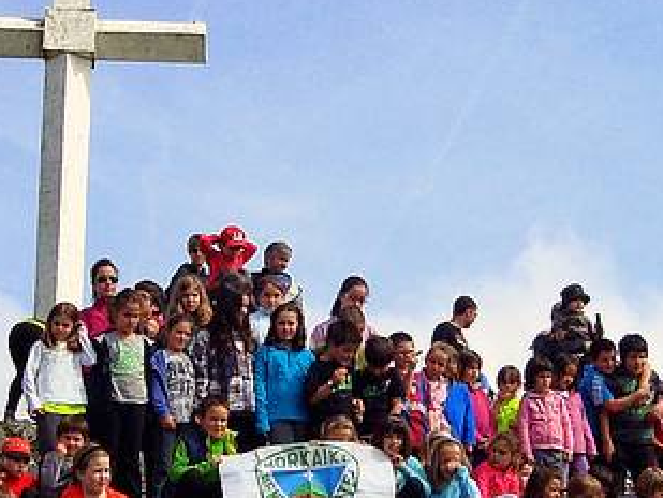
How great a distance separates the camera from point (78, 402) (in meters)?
12.8

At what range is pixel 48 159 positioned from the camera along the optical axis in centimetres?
1614

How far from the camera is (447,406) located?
14.4 meters

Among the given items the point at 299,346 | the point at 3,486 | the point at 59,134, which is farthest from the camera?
the point at 59,134

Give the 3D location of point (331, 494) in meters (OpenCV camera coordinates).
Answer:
(0.00, 1.88, 12.46)

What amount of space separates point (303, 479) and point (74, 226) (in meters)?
4.45

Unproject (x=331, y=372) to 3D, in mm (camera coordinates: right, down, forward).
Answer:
(1, 1007, 13323)

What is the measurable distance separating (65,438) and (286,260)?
3.57m

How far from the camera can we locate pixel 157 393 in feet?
42.5

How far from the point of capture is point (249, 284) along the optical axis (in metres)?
14.2

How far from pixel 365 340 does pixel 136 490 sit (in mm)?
2330

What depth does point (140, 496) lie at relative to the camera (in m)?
13.3

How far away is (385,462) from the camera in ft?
41.4

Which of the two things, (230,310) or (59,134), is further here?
(59,134)

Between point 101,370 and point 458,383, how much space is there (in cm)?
329

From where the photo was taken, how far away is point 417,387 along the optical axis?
46.8 ft

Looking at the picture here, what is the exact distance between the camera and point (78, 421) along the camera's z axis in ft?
40.2

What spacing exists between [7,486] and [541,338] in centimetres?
579

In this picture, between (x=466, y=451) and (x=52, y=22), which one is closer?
(x=466, y=451)

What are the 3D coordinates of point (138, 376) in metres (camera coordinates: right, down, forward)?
(-1.50, 1.00, 12.95)

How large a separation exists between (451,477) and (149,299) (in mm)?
2995

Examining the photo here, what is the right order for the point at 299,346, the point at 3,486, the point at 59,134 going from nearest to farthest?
1. the point at 3,486
2. the point at 299,346
3. the point at 59,134

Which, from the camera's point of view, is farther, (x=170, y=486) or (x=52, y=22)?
(x=52, y=22)
